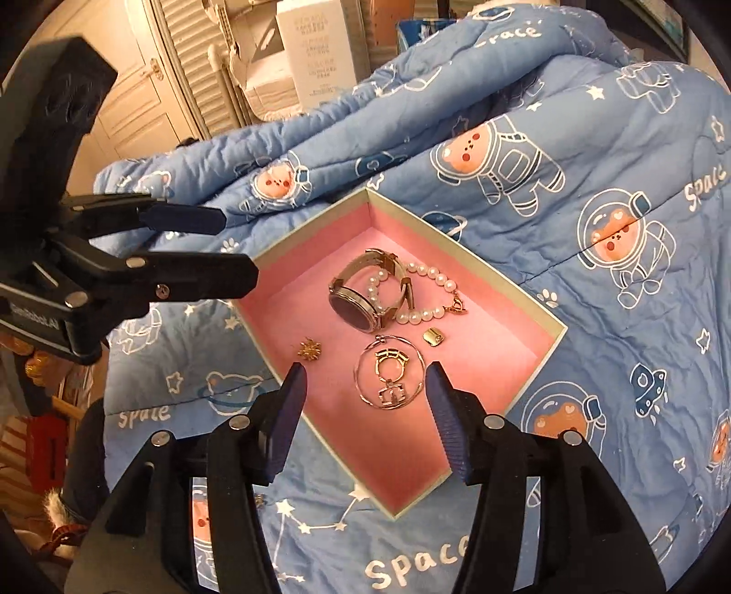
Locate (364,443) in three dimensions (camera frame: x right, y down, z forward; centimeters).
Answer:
(0.0, 9.9, 16.9)

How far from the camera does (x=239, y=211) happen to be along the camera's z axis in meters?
0.274

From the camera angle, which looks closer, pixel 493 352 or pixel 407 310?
pixel 493 352

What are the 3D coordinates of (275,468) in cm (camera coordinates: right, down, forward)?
(-2.6, 5.1, 6.8)

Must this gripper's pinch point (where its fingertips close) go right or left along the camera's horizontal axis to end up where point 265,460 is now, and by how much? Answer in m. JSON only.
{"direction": "left", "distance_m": 0.029}

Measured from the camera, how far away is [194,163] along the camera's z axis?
25.0 centimetres

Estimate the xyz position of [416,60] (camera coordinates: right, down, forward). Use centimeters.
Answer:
(6.4, -28.8, 25.2)

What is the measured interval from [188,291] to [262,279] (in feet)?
0.463

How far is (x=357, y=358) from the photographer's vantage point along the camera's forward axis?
203 mm

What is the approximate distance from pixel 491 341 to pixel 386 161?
19.2cm

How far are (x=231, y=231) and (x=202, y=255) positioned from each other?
220 millimetres

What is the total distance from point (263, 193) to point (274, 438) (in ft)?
0.864

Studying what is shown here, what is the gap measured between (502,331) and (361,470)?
14.3cm

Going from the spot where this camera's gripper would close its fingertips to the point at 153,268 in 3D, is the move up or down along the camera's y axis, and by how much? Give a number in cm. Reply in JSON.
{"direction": "up", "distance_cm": 4.5}

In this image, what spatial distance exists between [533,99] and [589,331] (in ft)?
0.743

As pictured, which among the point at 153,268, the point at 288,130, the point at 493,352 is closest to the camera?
the point at 153,268

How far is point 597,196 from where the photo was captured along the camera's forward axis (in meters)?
0.152

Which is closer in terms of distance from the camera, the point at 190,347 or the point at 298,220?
the point at 190,347

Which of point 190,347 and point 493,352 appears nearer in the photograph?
point 493,352

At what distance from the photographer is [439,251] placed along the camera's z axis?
21.0 cm

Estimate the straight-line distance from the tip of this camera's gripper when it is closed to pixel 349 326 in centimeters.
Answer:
9.1

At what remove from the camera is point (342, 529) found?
134 mm

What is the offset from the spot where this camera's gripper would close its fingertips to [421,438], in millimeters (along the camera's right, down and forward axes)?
(36, 58, 36)

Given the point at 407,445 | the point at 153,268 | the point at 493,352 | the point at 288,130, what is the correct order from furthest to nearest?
the point at 288,130
the point at 493,352
the point at 407,445
the point at 153,268

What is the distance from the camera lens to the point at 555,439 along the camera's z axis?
64mm

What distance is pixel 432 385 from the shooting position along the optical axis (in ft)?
0.362

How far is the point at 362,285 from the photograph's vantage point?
0.779ft
